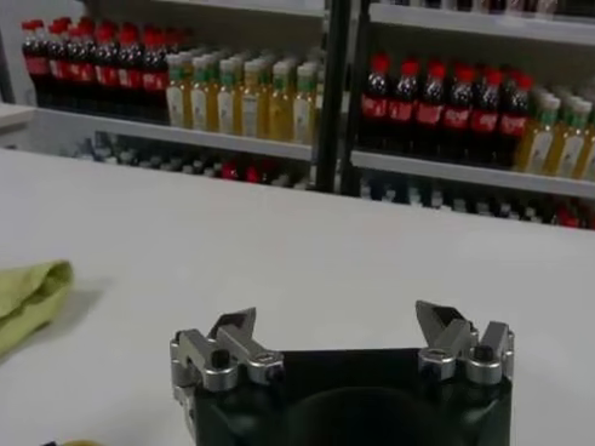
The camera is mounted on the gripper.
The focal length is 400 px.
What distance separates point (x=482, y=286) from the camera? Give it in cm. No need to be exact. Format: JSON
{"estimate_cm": 42}
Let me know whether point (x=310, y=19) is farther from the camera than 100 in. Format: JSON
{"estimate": false}
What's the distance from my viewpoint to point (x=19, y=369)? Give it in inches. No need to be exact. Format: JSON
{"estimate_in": 12}
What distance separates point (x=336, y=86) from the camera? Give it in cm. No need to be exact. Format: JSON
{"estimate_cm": 95}
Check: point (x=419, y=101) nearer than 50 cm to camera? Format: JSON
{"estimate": false}
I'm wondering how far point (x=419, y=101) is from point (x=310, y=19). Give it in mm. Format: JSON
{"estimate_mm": 485}
